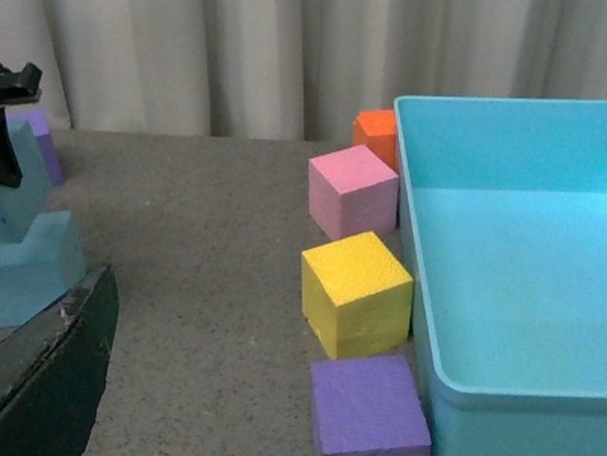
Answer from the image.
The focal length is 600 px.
Does reaching the blue block near (24, 275) mean moving the hand left or right?
1: right
2: left
-> 2
From the tips of the fingers, how far forward along the approach axis is the purple cube near (370, 432)?
1: 32.9 cm
2: 20.1 cm
3: 12.3 cm
-> 3
I need the approach-axis distance from the fingertips to the blue block near (24, 275).
1: 38.1 cm
2: 24.7 cm
-> 2
Quick one: in the hand's frame, is the purple cube near (370, 432) up or down from the tool line, and how far?
1: down: 22.1 cm
2: up: 22.1 cm
-> 1
